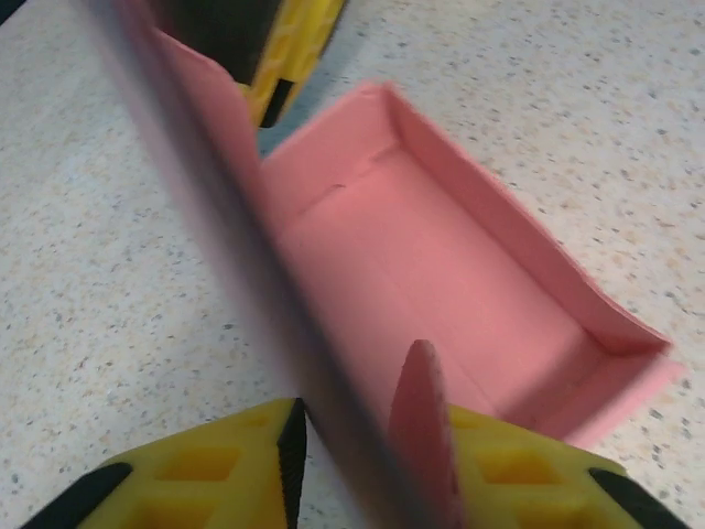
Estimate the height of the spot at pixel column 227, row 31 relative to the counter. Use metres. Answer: It's 0.118 metres up.
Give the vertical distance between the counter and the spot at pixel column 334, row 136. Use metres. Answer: Its height is 0.036 metres.
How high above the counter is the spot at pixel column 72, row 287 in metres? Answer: It's 0.000 metres up.
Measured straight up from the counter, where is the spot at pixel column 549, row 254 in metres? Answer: It's 0.021 metres up.
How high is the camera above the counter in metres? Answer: It's 0.182 metres up.
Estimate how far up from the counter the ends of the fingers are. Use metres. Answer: The tips are 0.087 metres up.
